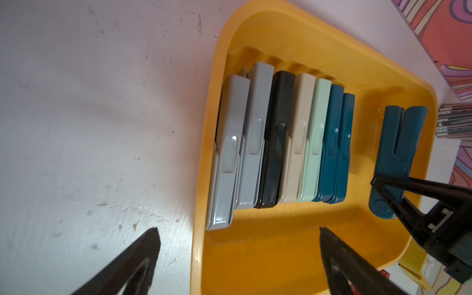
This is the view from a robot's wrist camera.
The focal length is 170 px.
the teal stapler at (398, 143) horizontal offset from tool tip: Right 0.21 meters
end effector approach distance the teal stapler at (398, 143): 0.13 meters
